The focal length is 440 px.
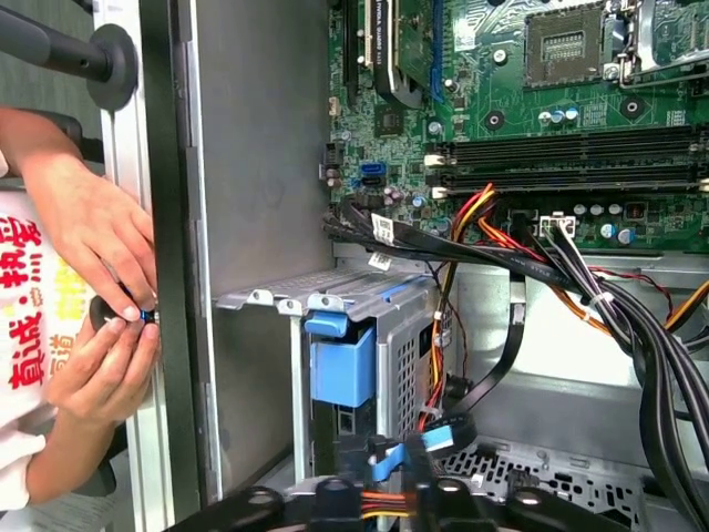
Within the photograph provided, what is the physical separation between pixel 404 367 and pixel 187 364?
0.102 m

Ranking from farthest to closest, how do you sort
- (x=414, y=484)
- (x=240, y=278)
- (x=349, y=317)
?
(x=240, y=278)
(x=349, y=317)
(x=414, y=484)

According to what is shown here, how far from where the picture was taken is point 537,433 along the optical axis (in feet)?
0.992

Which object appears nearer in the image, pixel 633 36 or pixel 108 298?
pixel 633 36

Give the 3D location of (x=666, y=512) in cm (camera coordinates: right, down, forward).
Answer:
(18.0, 13.9, 25.0)

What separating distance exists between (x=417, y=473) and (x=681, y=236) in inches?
8.43

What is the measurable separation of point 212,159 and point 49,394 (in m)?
0.325

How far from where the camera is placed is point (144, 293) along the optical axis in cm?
40.8

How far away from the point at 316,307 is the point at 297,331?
18 millimetres

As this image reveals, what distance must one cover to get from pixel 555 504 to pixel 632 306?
136 millimetres

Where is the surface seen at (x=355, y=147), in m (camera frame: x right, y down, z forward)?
(0.002, -0.089, 0.318)

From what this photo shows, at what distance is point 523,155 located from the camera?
0.864 ft

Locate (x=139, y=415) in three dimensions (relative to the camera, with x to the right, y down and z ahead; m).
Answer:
(-0.241, 0.163, 0.493)

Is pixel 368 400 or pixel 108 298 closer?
pixel 368 400

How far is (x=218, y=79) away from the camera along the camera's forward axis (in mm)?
222

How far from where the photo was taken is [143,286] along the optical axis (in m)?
0.407

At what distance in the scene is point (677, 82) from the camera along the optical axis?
0.758 ft

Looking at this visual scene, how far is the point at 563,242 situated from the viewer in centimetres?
22.4

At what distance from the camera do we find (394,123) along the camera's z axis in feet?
0.988

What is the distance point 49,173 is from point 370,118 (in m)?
0.332

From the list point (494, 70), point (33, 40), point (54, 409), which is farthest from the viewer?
point (54, 409)

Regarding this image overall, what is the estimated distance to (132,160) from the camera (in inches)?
17.76

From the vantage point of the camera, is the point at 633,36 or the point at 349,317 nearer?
the point at 349,317
